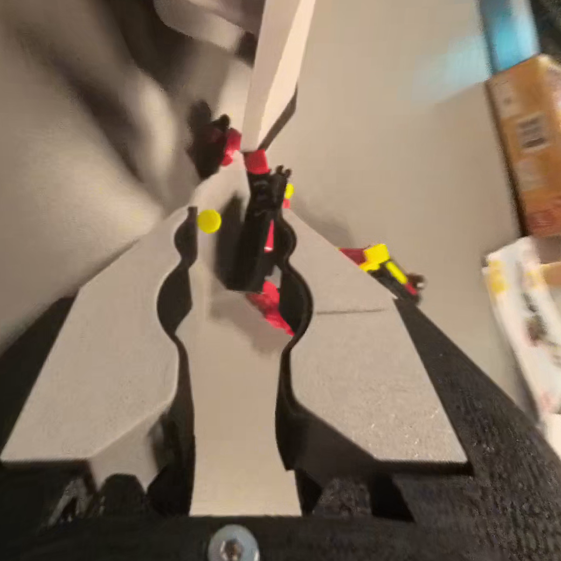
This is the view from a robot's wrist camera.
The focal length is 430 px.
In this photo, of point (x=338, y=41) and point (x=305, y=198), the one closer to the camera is point (x=305, y=198).
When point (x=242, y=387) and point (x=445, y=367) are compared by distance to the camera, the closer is point (x=445, y=367).
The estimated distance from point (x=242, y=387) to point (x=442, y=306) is 174 millimetres.
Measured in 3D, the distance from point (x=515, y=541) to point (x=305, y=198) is 177 millimetres.
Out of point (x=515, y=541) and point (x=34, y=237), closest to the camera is point (x=515, y=541).
